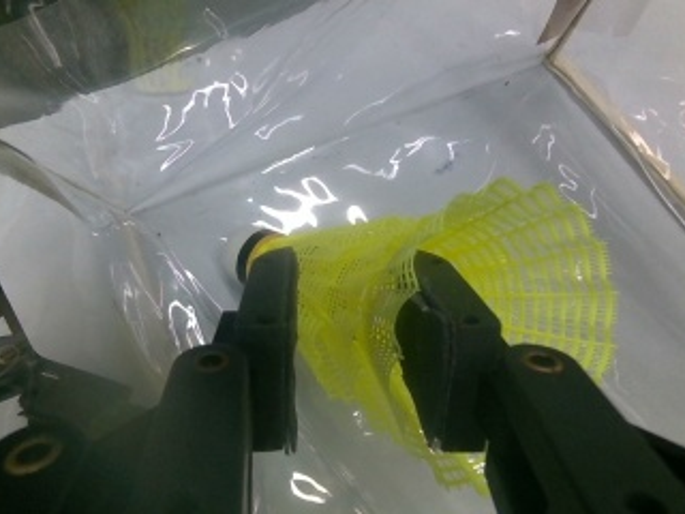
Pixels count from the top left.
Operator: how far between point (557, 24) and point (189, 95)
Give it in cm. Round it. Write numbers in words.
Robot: eighteen centimetres
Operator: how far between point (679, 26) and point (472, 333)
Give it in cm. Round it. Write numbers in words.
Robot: twenty-nine centimetres
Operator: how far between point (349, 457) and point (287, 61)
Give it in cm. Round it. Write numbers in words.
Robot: twenty centimetres
